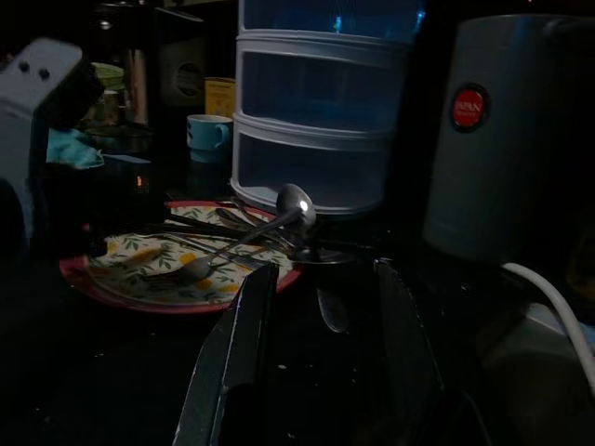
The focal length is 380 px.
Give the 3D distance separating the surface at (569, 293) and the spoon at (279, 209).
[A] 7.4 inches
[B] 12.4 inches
B
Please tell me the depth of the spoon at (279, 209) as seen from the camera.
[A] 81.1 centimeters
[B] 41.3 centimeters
B
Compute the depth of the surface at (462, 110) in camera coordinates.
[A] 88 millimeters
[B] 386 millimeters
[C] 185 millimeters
B
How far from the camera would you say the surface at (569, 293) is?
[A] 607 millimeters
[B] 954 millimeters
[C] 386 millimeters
C
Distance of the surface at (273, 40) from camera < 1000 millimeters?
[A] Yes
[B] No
A
